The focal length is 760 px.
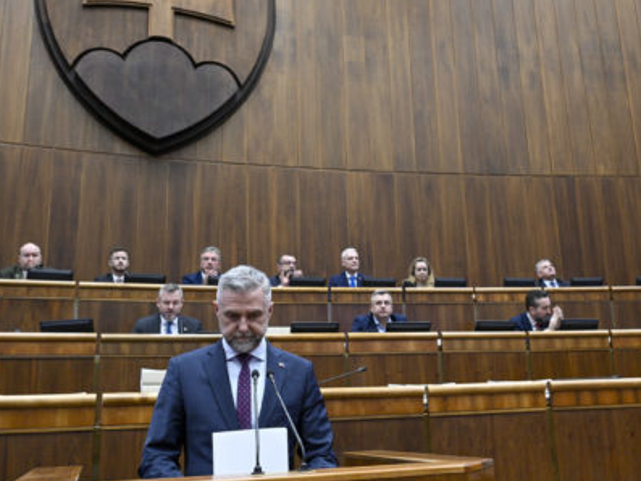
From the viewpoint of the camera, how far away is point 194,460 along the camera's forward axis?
2022mm

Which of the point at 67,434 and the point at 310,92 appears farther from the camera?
the point at 310,92

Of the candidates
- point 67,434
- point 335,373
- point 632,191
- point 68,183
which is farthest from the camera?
point 632,191

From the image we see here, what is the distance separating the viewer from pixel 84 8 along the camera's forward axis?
6975 millimetres

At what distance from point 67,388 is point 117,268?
2340 millimetres

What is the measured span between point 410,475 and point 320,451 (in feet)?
2.28

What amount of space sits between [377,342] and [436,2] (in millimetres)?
5153

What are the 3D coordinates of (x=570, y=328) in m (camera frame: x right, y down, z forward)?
(1.54, 0.54, 4.60)

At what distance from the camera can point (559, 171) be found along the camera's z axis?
8078 millimetres

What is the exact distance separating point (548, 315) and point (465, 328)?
95 centimetres

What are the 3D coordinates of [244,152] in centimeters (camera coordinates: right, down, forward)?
(-73, -85, 741)

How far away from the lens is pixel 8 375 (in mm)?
3746

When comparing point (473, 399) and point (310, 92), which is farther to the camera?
point (310, 92)

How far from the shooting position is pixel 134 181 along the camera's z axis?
23.0ft

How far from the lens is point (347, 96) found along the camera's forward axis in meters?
7.82

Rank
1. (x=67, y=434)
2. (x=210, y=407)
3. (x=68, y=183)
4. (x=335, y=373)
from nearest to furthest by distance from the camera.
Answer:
(x=210, y=407) < (x=67, y=434) < (x=335, y=373) < (x=68, y=183)

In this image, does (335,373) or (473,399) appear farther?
(335,373)

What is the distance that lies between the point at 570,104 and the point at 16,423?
7.08 m

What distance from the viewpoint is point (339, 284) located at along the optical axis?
252 inches

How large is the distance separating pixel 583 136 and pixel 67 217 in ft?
17.7

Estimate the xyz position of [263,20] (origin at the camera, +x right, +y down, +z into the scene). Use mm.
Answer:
(-557, -2197, 7595)

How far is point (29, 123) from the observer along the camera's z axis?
267 inches

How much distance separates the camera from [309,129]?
7.66 m
